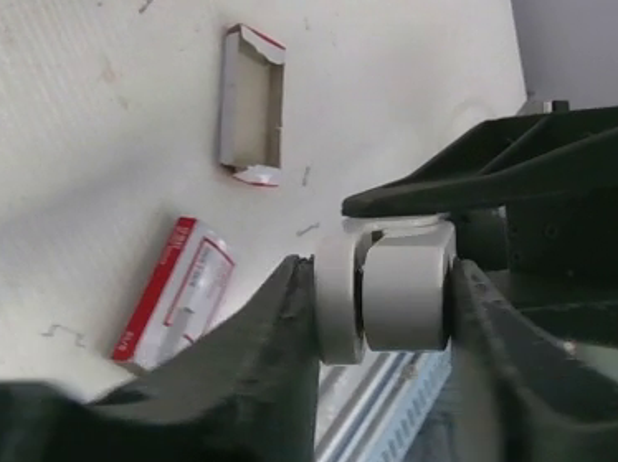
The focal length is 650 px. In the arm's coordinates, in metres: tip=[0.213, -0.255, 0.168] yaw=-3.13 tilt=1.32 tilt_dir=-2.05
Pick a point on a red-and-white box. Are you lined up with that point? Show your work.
Red-and-white box: at (177, 309)
Spot straight below the gripper: (1, 268)
Offset right in the image ≈ 0.068 m
Offset up in the image ≈ -0.016 m
Image right, in the arm's axes = (cos(yaw), sin(yaw)) = (cos(-3.13), sin(-3.13)) = (-1.000, -0.012)
Image up, in the arm's axes = (-sin(yaw), cos(yaw)) = (0.012, -1.000)
Move = offset right × image right + offset up × image up = 0.068 × (-1.000, -0.012) + (-0.016) × (0.012, -1.000) = (-0.068, 0.015) m
New position = tip + move = (0.213, -0.255) + (-0.068, 0.015) = (0.145, -0.240) m
Distance to move = √((-0.068)² + 0.015²) = 0.070 m
Lined up (within 0.02 m)? 0.070 ≥ 0.02, so no
